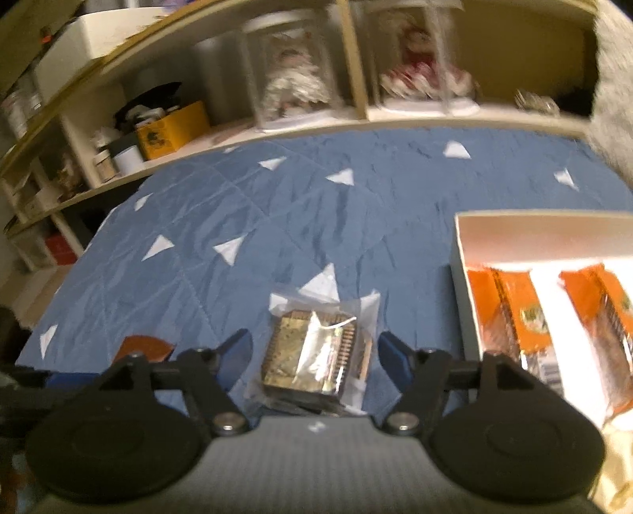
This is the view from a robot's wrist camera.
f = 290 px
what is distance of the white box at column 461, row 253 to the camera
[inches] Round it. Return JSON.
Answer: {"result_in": 7}
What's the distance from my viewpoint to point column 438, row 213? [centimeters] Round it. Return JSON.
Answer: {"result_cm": 26}
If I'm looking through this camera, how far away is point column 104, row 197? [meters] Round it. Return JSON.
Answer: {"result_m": 0.65}
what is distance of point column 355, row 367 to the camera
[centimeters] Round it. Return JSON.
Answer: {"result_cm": 16}
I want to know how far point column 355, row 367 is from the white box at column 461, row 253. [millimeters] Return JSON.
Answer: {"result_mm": 96}
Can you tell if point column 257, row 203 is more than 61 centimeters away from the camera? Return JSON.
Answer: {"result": false}
